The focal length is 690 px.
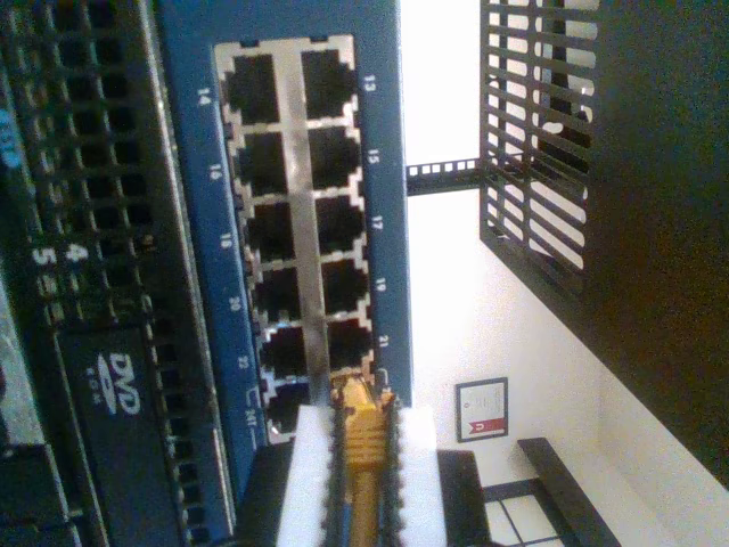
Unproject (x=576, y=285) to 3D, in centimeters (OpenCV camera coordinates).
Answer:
(12.4, 0.9, 42.1)

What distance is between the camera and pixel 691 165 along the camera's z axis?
29.6cm

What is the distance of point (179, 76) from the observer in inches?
4.88

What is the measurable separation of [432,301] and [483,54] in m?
3.419

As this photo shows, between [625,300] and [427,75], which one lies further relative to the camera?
[427,75]

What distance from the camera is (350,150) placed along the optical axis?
0.137 metres

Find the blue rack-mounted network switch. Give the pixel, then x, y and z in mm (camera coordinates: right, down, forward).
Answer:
[388, 227], at (3, -9, 144)

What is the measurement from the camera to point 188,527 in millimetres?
148

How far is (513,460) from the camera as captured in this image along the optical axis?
14.799 feet

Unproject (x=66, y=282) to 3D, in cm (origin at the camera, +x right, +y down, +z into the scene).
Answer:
(-5.4, 0.2, 12.3)

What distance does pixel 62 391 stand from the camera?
0.429 ft

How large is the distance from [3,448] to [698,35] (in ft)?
0.922

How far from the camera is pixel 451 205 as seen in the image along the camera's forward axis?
365.6cm

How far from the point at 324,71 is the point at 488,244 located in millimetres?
473

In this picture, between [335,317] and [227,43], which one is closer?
[227,43]

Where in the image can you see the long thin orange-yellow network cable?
(359,456)

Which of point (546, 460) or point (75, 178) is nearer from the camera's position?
point (75, 178)

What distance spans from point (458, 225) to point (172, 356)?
11.860 feet

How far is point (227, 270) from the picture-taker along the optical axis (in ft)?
0.458
